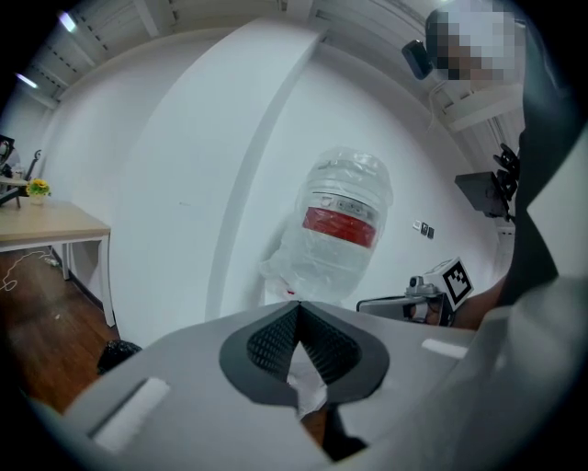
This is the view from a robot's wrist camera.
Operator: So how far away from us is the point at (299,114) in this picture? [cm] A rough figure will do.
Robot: 61 centimetres
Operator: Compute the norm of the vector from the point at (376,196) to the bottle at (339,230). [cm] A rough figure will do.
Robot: 15 centimetres
